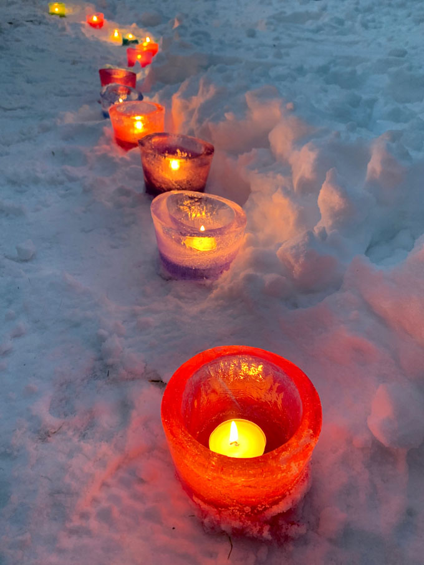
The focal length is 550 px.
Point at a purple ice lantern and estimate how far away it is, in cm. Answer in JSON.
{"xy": [196, 233], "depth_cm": 74.7}
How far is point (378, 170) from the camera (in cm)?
79.2
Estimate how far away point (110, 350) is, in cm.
69.8
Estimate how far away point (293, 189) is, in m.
0.86
